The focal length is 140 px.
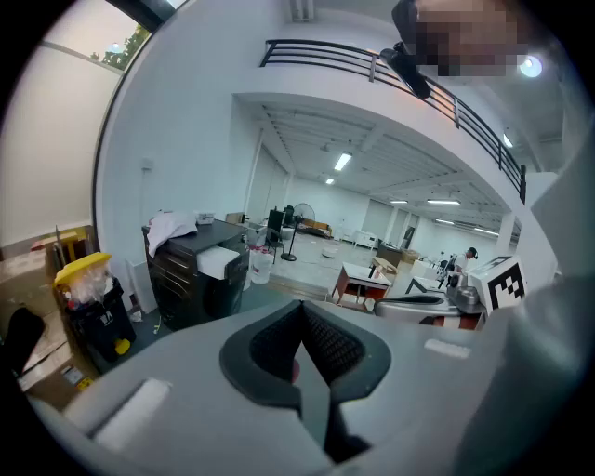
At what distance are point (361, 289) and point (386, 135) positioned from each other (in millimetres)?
2463

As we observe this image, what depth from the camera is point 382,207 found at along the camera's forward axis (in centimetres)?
488.5

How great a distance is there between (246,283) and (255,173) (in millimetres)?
2499

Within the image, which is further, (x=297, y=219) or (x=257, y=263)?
(x=297, y=219)

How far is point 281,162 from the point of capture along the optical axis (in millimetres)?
4330

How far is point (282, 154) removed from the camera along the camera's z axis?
3.866 metres

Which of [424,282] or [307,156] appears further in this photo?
[307,156]

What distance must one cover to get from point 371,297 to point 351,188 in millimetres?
4214

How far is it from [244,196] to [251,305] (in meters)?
1.944

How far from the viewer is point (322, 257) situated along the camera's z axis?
4.123 meters

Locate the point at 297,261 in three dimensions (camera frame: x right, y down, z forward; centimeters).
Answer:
(-3.8, 65.0, 342.3)

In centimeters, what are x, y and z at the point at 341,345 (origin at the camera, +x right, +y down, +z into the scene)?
(2.2, 5.6, 6.0)

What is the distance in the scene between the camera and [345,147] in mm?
2730

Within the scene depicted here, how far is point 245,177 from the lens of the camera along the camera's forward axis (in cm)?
238.0

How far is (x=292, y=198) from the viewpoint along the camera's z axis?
17.690 ft

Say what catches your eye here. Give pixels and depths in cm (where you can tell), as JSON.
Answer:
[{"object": "standing fan", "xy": [303, 212], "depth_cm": 332.7}, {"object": "yellow liner", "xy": [82, 269]}, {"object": "black cabinet", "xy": [200, 274], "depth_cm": 60.3}, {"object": "small table", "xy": [358, 280], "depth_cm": 158.3}]

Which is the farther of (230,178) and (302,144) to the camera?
(302,144)

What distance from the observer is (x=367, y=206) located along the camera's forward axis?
16.376 ft
